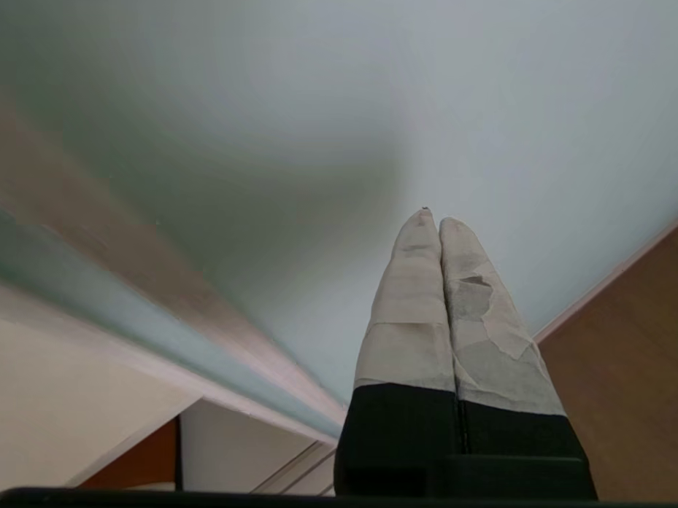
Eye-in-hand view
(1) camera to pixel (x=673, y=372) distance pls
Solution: about 839 mm
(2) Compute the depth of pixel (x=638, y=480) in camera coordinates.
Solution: about 761 mm
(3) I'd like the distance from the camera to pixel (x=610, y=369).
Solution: about 856 mm
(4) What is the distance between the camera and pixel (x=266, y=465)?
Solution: about 795 mm
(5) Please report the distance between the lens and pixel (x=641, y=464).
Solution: about 772 mm
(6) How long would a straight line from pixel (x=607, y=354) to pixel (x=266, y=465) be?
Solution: about 671 mm
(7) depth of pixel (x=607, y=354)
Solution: about 872 mm
